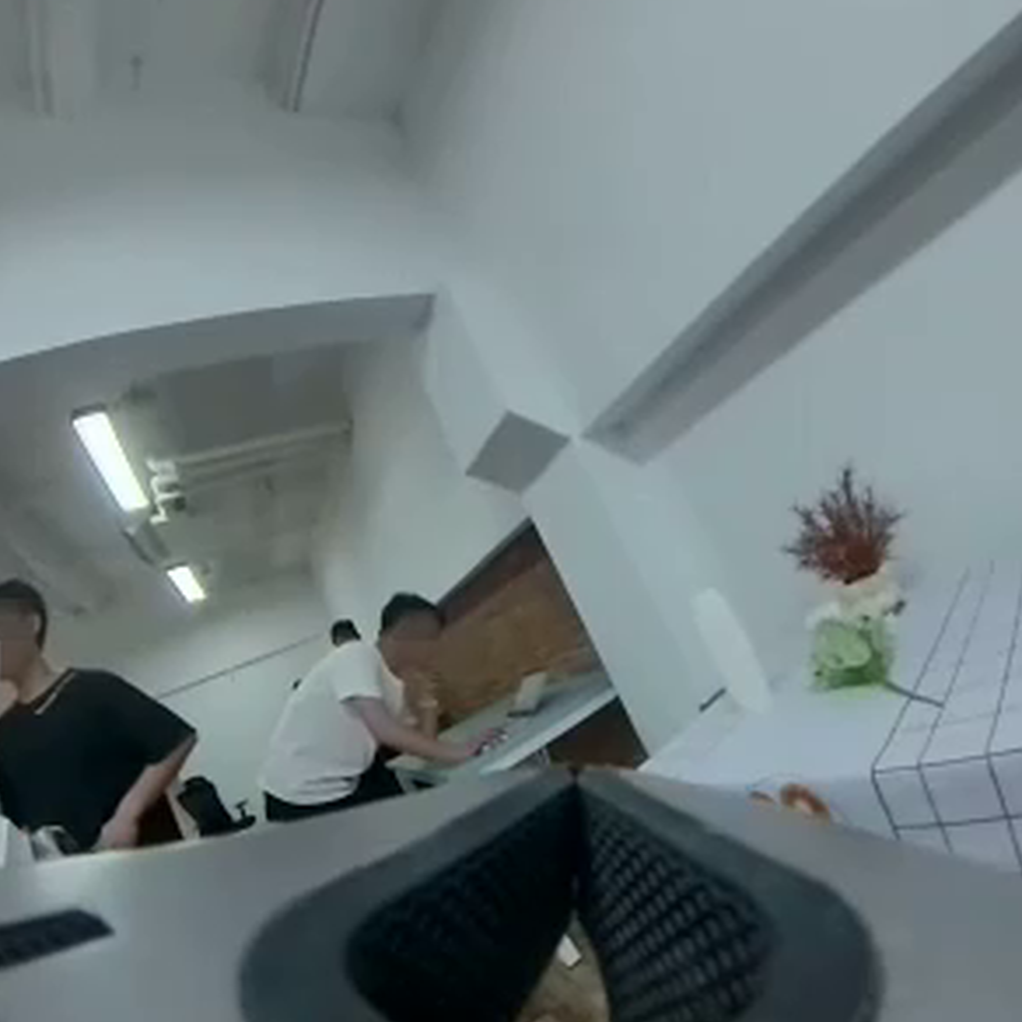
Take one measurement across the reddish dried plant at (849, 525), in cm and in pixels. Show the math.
Real size: about 18.3 cm
Opposite edges: (809, 569), (876, 497)
Size in the image = sqrt((876 - 809)^2 + (569 - 497)^2) = 98 px
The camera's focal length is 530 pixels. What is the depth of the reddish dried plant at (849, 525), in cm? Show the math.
Distance from the camera = focal length * real size / size in the image = 530 * 18.3 / 98 = 99.0 cm
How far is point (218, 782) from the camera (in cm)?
473.0
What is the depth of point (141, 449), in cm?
272.1
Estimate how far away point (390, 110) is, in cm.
187.1
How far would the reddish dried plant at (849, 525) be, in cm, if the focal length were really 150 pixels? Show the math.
Distance from the camera = focal length * real size / size in the image = 150 * 18.3 / 98 = 28.0 cm
